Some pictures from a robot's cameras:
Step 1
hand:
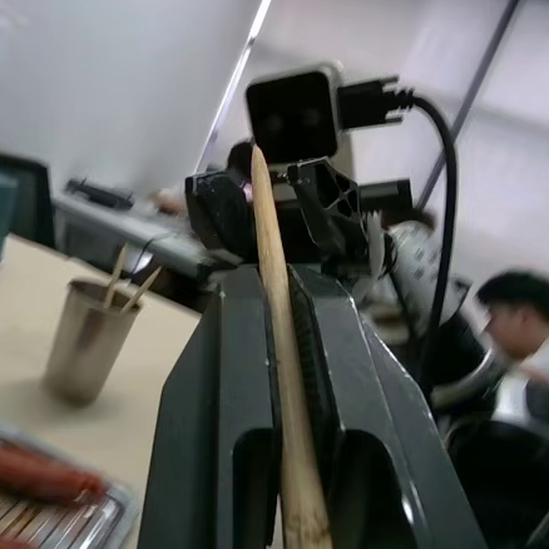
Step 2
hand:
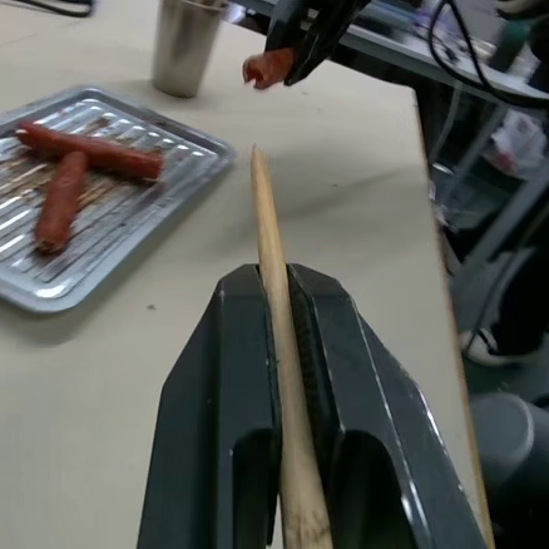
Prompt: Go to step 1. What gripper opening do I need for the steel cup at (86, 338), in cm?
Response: roughly 5.2 centimetres

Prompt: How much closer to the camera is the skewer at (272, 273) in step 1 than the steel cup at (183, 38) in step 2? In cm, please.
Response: 35.0 centimetres

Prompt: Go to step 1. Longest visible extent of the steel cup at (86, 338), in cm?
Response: roughly 9.3 centimetres

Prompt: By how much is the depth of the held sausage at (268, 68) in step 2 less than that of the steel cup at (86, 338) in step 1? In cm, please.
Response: 8.0 centimetres

